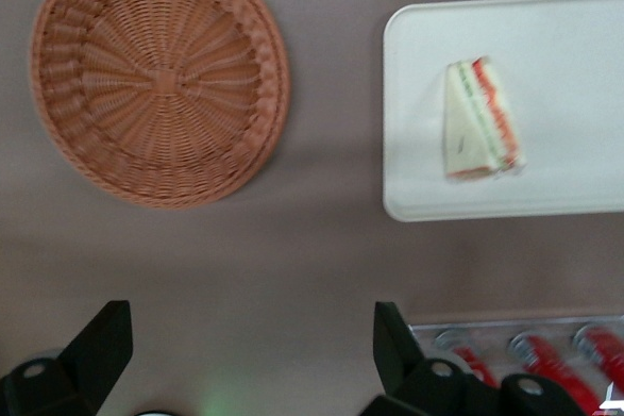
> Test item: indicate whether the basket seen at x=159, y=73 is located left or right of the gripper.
Easy: left.
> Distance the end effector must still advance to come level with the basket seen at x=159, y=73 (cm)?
35.8 cm from the fingertips.
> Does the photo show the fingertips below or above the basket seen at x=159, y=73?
The fingertips appear below the basket seen at x=159, y=73 in the photo.
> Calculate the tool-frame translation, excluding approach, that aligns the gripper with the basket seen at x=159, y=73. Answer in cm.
The gripper should go 13.9 cm to the left and 11.8 cm up.
